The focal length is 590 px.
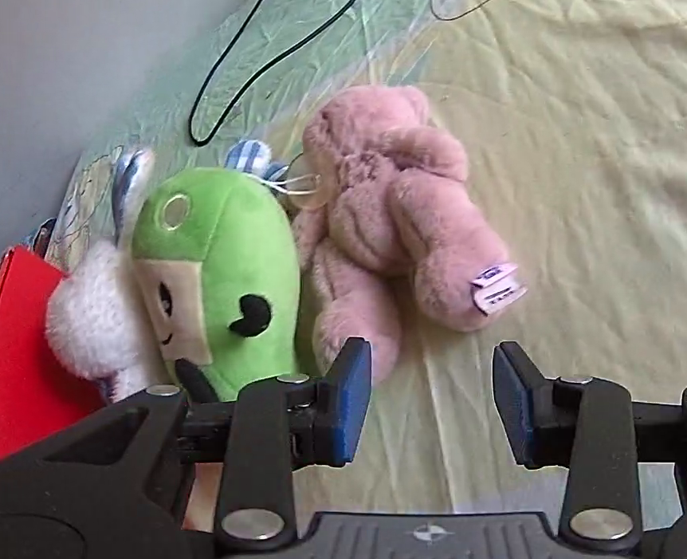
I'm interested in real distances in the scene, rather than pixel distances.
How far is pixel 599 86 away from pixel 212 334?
21.0 centimetres

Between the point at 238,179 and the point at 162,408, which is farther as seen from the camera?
the point at 238,179

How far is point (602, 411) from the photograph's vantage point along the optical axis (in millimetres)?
81

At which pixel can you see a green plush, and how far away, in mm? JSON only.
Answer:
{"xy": [220, 278], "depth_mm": 235}

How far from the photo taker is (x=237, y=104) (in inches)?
20.15

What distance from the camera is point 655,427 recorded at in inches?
3.20

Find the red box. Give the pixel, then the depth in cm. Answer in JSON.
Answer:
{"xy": [21, 366], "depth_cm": 30.9}

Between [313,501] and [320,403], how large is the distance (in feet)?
0.60

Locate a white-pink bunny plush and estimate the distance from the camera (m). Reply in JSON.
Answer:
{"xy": [100, 318], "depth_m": 0.267}

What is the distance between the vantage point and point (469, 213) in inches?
9.44

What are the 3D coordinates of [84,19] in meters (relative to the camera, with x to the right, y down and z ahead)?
(-0.339, -0.312, 0.651)

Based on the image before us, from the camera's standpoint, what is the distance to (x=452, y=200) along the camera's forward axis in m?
0.24

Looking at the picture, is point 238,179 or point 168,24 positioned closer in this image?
point 238,179

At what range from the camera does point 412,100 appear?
29.7cm

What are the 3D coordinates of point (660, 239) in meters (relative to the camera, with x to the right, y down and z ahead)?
(0.121, -0.013, 0.205)

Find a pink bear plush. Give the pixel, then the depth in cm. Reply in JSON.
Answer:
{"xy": [391, 222], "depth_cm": 25.8}

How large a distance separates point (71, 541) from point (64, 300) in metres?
0.25

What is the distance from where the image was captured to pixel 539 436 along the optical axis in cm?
9.2

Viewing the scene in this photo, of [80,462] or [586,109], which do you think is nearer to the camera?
[80,462]

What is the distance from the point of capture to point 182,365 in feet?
0.75

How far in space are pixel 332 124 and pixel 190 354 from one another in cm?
13.1
